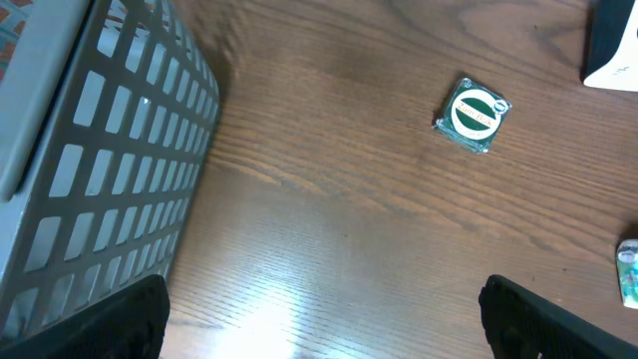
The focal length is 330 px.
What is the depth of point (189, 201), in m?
0.36
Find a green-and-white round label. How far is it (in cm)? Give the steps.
Position in the image: (477, 109)
Opposite edges: (452, 102), (499, 126)
Size in the image = √((499 − 452)² + (126 − 102)²) = 53 px
True size ≈ 5.7 cm
Distance = focal length × true size ÷ size in the image = 330 × 5.7 ÷ 53 = 35.5 cm
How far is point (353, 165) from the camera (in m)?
0.38
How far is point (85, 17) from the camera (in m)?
0.14
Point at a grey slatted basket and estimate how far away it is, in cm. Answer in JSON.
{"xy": [94, 213], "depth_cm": 18.6}
